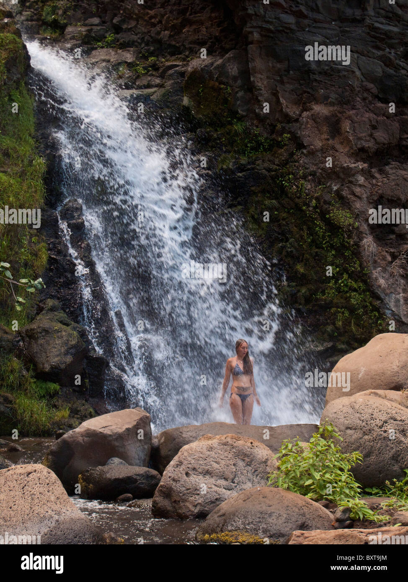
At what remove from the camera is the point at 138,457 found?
688 centimetres

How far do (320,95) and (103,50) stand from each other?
8.27m

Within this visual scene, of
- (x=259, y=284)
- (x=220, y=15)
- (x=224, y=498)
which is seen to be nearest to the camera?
(x=224, y=498)

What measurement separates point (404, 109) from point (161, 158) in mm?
7060

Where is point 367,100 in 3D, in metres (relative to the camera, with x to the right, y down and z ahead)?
(4.58, -5.33, 14.88)

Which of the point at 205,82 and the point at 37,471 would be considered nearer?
the point at 37,471

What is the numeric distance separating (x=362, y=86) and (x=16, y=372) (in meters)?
11.9

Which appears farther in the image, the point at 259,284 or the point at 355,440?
the point at 259,284

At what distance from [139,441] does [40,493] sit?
2.45m

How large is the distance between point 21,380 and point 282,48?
37.4 feet

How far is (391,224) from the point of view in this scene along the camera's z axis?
46.0 feet

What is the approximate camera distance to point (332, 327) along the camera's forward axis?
13.6 metres

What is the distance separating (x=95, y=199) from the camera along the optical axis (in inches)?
529

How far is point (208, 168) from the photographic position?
15.5 m

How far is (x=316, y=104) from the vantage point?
48.4 feet

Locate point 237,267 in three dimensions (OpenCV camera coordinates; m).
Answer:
(0.88, -0.62, 13.97)

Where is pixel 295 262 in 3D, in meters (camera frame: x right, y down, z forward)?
(2.47, -0.78, 14.40)

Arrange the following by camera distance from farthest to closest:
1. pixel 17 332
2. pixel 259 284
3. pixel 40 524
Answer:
pixel 259 284 → pixel 17 332 → pixel 40 524

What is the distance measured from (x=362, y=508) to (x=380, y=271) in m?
9.71

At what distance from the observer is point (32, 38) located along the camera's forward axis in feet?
61.8

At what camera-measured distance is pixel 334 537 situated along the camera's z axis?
3.78 m

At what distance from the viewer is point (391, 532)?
3.87 metres
